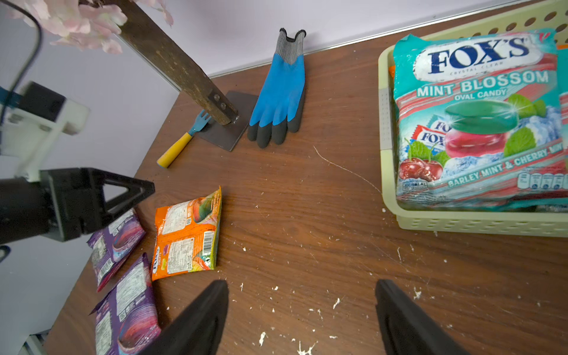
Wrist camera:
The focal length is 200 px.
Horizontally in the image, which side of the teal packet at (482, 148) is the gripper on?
left
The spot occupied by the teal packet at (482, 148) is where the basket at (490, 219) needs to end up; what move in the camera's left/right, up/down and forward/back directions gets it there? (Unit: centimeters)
0.3 to the left, then 5.8 up, then 0.4 forward
